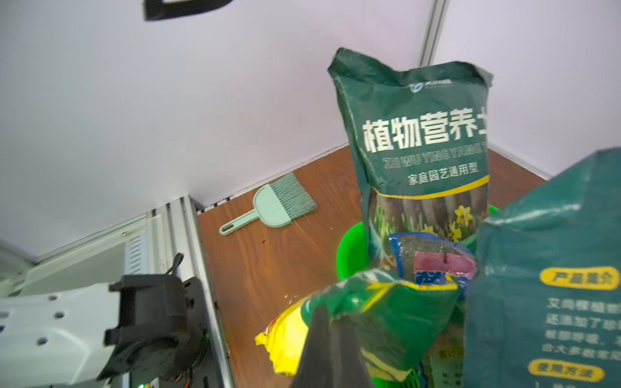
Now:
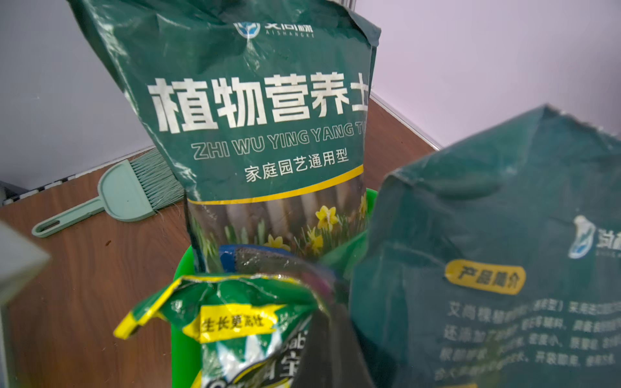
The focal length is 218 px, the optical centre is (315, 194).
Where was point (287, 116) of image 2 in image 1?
[434, 140]
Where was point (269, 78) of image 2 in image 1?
[423, 115]
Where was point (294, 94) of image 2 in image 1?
[438, 125]
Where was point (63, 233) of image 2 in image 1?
[236, 233]
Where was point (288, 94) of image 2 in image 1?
[435, 125]
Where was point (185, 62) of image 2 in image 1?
[380, 110]
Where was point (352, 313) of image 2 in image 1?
moved
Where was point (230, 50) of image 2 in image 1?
[403, 100]
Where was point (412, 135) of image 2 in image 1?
[510, 157]
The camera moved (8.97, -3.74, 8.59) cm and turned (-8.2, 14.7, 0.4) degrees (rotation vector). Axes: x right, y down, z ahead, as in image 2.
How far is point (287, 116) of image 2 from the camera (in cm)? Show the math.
In image 1: (434, 140)
Lens distortion: small
Corrected for the turn = (434, 140) rotated by (8.2, -14.7, -0.4) degrees = (372, 112)
Parallax in x = 372 - 287 = 85 px
Pixels from centre = 372 - 315 = 57 px
Depth = (focal length * move right - pixels from centre * move ahead) / parallax = (218 * 8.97 - 57 * 8.59) / 85 = (1955.46 - 489.63) / 85 = 1465.83 / 85 = 17.2 cm
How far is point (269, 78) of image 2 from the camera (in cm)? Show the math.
In image 1: (423, 115)
Lens distortion: small, but non-square pixels can throw off triangulation
Depth ~ 15.8 cm
